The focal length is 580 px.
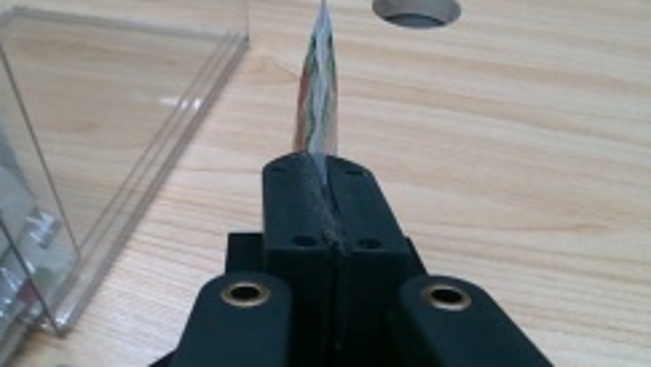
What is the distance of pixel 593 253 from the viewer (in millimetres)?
213

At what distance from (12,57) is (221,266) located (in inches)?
3.89

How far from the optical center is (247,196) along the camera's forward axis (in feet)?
0.74

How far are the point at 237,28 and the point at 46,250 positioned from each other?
0.16 metres

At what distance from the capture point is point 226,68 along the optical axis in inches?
10.86

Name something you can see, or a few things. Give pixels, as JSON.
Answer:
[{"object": "single sachet", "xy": [314, 81]}]

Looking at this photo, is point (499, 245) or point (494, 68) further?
point (494, 68)

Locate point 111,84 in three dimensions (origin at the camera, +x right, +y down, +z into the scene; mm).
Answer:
(-67, -31, 177)

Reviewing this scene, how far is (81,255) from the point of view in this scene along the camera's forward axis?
182mm

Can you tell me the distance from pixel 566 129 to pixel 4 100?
0.22m

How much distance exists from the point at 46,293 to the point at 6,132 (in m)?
0.06

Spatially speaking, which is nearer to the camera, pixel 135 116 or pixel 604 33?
pixel 135 116

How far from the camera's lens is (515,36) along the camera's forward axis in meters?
0.32

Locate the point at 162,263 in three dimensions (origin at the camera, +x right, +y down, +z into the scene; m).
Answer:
(-0.058, 0.028, 0.200)

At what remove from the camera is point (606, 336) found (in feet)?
0.62

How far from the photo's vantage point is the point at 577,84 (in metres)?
0.29

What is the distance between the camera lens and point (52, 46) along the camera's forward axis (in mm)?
145

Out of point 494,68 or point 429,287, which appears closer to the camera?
point 429,287
